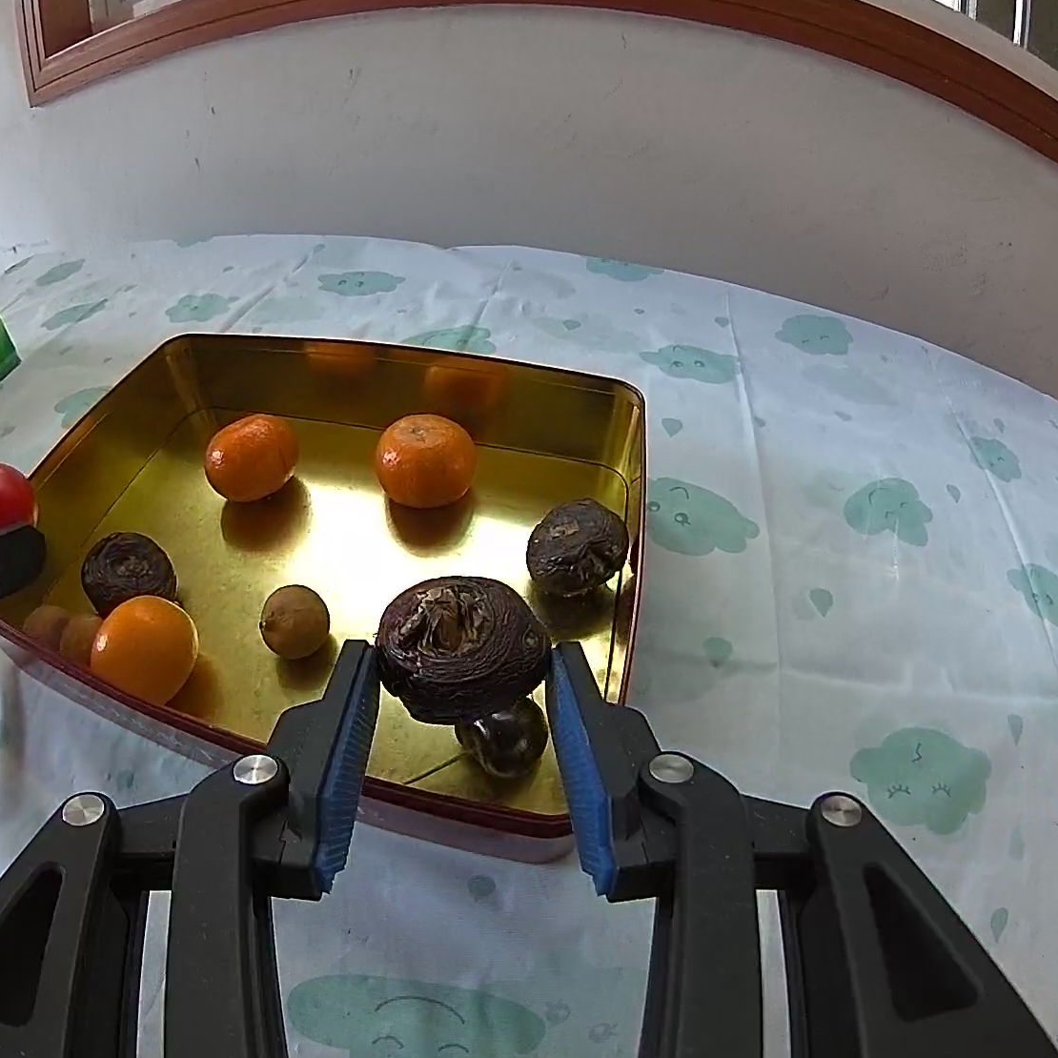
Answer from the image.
**Question:** A robot computes the horizontal offset from the dark wrinkled fruit seen at <461, 645> to the orange seen at <250, 460> in image pixels, with x increasing rightward. Is that offset positive or negative?
**Answer:** Negative.

**Question:** A graduated filter darkens the photo progressively toward its bottom edge. Which of the orange seen at <250, 460> or the small brown round fruit seen at <297, 624> gets darkened more?
**Answer:** The small brown round fruit.

**Question:** If air were blown at the small brown round fruit seen at <297, 624> from the outside inward toward the photo's middle, which way would the small brown round fruit seen at <297, 624> be pushed, right or left?
**Answer:** Right.

**Question:** After rotating the photo 90 degrees clockwise, is the small brown round fruit seen at <297, 624> higher or lower than the dark wrinkled fruit seen at <461, 645>?
**Answer:** Higher.

**Question:** If objects in the photo were listed from top to bottom, which of the orange seen at <250, 460> or the dark wrinkled fruit seen at <461, 645> would come earlier?
**Answer:** The orange.

